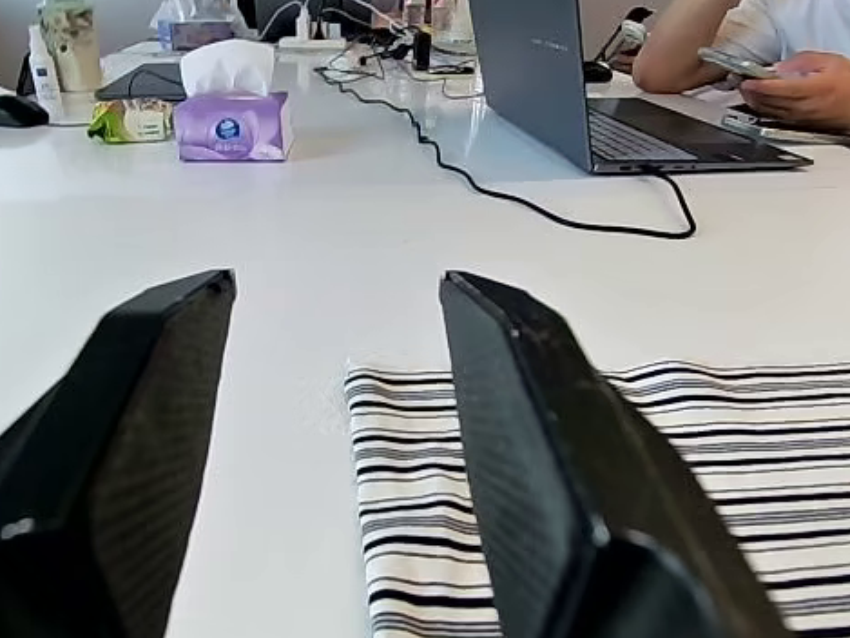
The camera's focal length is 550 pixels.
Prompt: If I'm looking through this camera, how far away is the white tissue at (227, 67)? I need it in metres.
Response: 0.602 metres.

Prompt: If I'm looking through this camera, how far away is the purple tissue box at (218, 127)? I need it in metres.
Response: 0.589 metres.

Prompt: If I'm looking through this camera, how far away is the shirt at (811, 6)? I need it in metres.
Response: 0.809 metres.

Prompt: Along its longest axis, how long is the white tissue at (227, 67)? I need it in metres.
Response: 0.102 metres.

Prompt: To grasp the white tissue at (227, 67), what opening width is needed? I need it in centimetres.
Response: 5.6 centimetres.

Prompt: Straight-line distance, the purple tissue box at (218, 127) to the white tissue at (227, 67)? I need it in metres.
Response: 0.070 metres.

